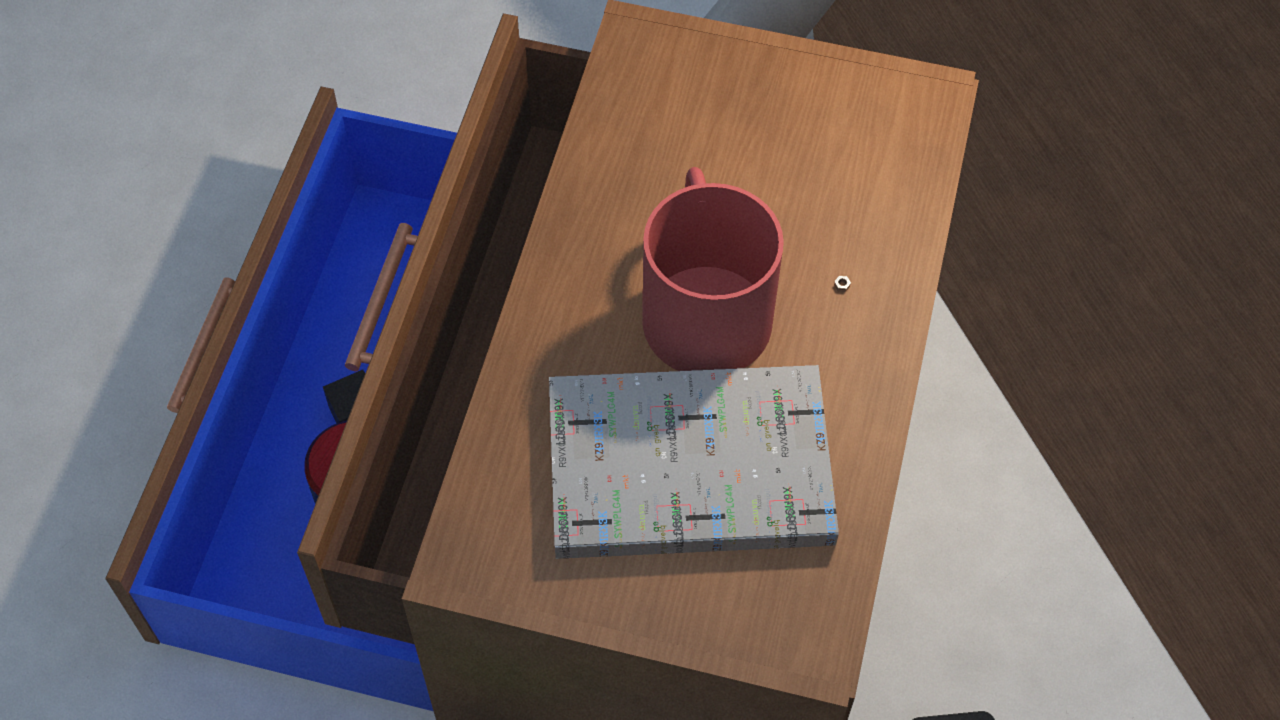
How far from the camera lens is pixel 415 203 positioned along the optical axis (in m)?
1.612

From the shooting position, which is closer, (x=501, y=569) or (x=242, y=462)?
(x=501, y=569)

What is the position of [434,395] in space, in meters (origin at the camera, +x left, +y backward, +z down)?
(0.156, -1.346, 0.027)

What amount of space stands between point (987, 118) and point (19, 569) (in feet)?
5.388

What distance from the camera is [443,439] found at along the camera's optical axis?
4.365ft

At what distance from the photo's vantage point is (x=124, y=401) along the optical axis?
5.006 feet

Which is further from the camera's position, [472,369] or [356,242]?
[356,242]

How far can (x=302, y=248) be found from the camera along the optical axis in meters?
1.507

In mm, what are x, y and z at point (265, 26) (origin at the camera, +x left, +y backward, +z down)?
(366, -1736, -326)

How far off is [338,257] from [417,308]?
0.335m

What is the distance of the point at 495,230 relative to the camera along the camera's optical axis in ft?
4.678

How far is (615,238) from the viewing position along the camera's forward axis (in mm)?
1255

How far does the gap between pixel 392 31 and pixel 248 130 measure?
0.577ft

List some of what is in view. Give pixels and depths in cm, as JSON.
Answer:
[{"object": "mug", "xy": [710, 260], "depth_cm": 123.1}]

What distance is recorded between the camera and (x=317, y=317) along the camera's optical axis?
155.0 centimetres

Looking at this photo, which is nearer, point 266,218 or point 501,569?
point 501,569

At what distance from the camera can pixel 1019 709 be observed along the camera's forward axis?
1.393 meters

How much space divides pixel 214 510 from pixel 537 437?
38.4 centimetres
